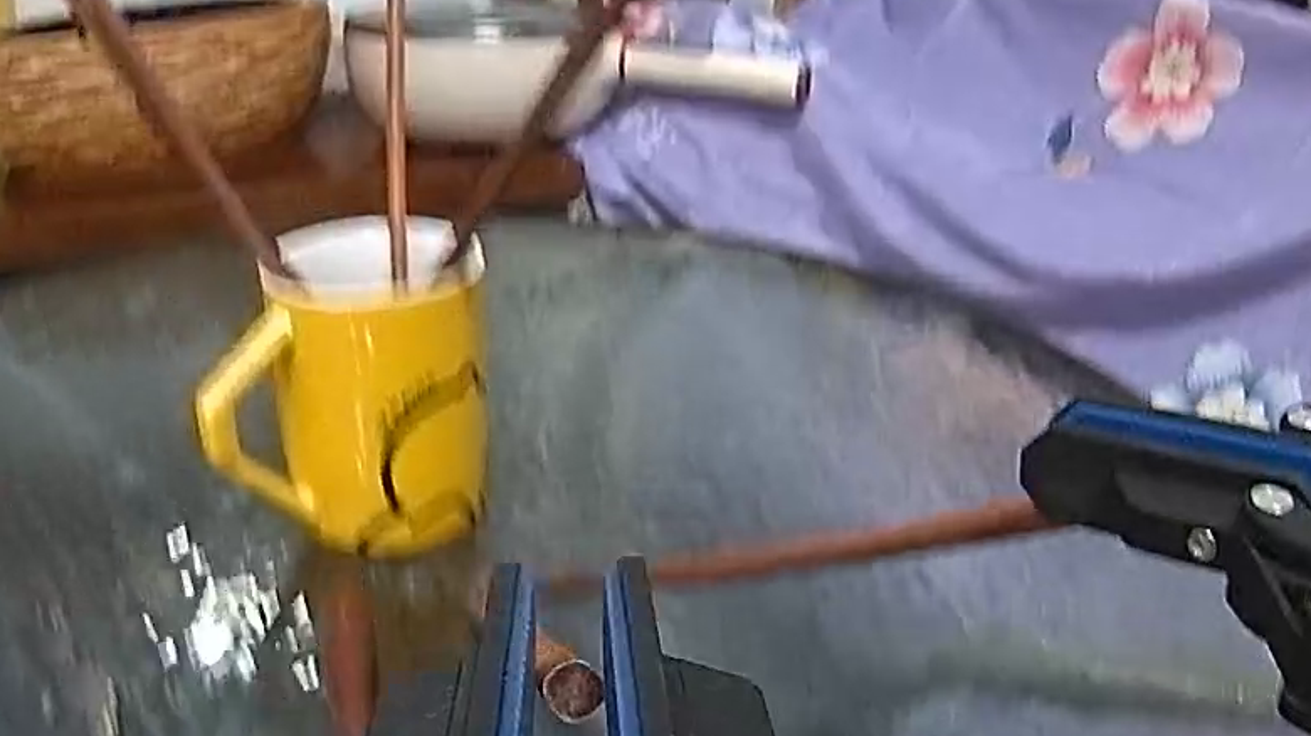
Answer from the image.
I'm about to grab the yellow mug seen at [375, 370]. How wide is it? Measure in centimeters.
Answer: about 10.5 centimeters
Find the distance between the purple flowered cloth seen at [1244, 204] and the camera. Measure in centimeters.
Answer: about 72.3 centimeters
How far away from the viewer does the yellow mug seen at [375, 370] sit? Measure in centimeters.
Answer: about 35.9 centimeters
